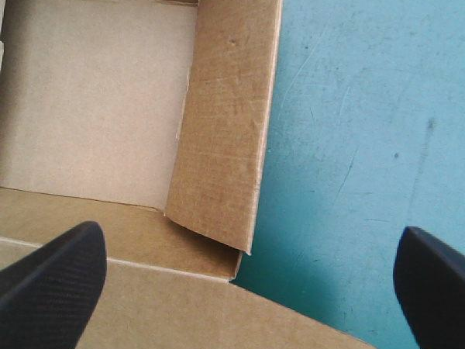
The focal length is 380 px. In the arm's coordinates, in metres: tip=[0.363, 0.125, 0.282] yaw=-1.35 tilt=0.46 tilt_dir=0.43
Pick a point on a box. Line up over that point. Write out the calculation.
Box: at (136, 86)
Where the gripper would land: (271, 210)
Offset right in the picture ≈ -0.116 m
Offset up in the picture ≈ 0.103 m
Picture right, in the arm's axes = (cos(yaw), sin(yaw)) = (cos(-1.35), sin(-1.35)) = (0.219, -0.976)
Picture up, in the arm's axes = (-sin(yaw), cos(yaw)) = (0.976, 0.219)
Move = offset right * picture right + offset up * picture up = -0.116 * (0.219, -0.976) + 0.103 * (0.976, 0.219) = (0.075, 0.136) m
Goal = tip + move = (0.363, 0.125) + (0.075, 0.136) = (0.438, 0.261) m
Distance to move = sqrt(0.075^2 + 0.136^2) = 0.155 m
Lined up to begin with (within 0.02 m)? 0.155 >= 0.02, so no
